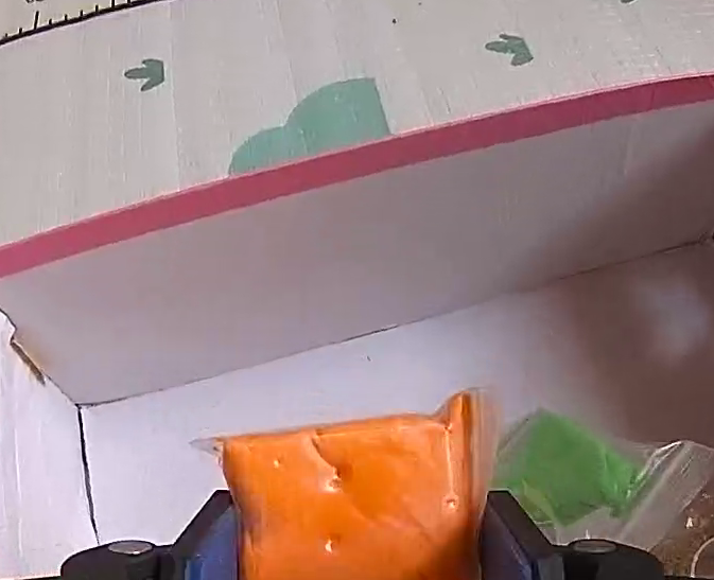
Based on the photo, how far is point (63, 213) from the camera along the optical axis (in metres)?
0.357

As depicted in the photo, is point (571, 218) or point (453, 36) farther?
point (453, 36)

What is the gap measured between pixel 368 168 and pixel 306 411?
0.107 m

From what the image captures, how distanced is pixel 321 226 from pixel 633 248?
0.463 ft

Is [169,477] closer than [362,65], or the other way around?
[169,477]

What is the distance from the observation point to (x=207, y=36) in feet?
1.361

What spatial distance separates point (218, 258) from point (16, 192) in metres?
0.181

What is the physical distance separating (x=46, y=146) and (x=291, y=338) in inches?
7.24

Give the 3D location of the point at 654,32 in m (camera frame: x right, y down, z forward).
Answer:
(0.162, -0.142, 0.398)

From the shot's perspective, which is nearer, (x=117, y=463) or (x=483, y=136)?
(x=483, y=136)

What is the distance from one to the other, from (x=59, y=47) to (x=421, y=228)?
0.280 metres

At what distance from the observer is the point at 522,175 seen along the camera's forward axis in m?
0.251

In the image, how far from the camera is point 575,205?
10.77 inches

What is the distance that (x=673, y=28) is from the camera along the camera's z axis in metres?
0.399

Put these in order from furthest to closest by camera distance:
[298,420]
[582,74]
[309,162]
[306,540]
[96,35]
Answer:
[96,35]
[582,74]
[298,420]
[309,162]
[306,540]

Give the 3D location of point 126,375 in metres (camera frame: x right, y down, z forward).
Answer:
(-0.086, 0.032, 0.287)

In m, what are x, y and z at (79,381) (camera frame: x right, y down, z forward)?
(-0.103, 0.033, 0.282)

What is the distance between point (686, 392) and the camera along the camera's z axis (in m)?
0.287

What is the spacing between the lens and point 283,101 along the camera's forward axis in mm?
384

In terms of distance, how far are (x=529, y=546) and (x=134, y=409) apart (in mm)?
219

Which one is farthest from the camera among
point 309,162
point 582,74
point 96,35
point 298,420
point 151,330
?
point 96,35

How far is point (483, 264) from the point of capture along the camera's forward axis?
290mm

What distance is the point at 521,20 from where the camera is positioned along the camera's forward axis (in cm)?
40.6
